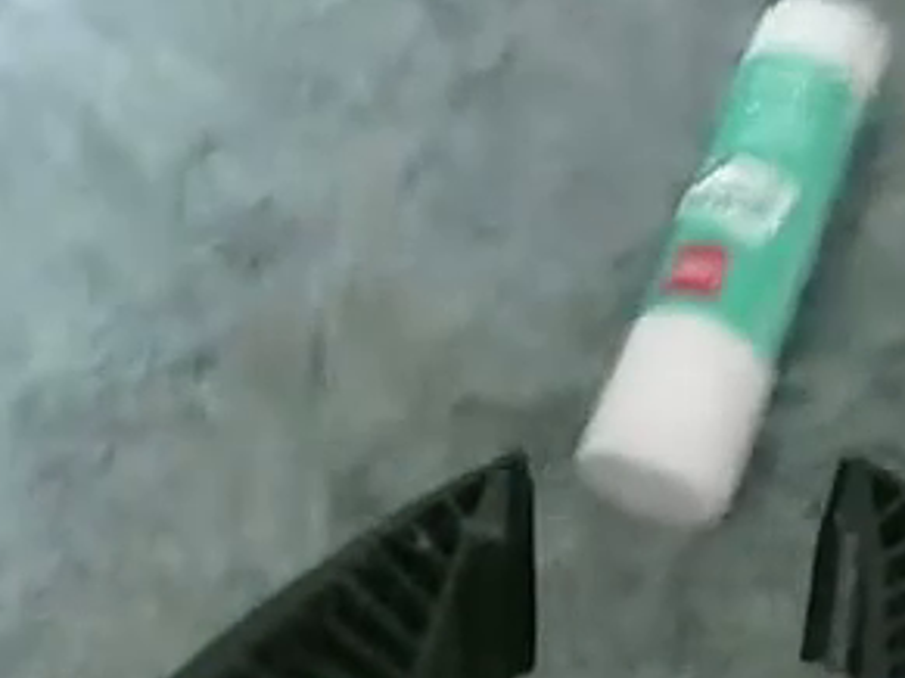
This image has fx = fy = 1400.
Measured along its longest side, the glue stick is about 8.1 cm.
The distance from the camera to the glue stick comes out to 17.8 cm.
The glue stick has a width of 2.0 cm.
